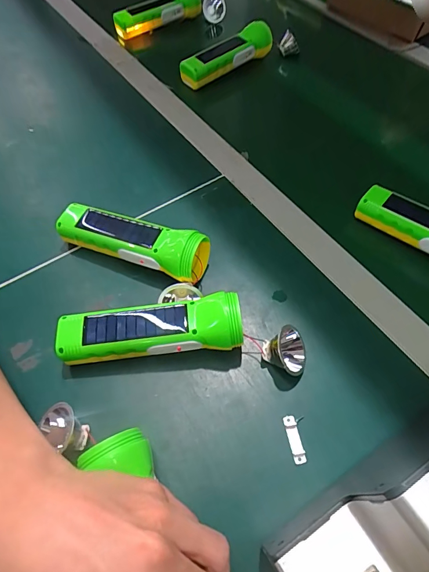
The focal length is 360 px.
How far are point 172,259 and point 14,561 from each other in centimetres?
24.7

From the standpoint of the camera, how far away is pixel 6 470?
0.213 metres

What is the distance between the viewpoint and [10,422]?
245mm

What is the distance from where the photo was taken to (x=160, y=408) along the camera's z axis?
1.048ft

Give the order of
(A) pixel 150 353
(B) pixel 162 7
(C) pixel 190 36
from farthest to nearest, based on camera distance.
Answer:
(C) pixel 190 36 > (B) pixel 162 7 > (A) pixel 150 353

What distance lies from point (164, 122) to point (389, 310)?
0.418 m

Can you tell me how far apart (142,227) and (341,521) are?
0.976ft

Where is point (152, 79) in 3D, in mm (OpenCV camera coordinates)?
(-97, -321, 566)

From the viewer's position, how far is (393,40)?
25.93 inches

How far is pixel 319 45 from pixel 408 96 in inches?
12.95

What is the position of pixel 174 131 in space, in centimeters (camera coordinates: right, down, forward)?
(-5.9, -22.7, 53.6)

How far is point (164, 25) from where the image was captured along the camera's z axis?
0.689 meters

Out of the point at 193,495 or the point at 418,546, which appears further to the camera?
the point at 193,495

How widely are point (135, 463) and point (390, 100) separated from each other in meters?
1.143

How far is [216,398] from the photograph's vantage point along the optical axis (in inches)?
12.74

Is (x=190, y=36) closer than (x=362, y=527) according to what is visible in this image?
No

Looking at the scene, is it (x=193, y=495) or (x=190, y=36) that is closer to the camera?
(x=193, y=495)

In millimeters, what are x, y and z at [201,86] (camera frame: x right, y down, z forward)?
(-21, -321, 586)

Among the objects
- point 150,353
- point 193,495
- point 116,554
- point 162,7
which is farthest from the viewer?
point 162,7

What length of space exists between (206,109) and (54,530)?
0.614m

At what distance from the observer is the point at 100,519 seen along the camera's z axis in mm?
200

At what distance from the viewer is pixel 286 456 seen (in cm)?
29.7

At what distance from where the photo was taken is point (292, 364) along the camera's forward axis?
1.068 ft
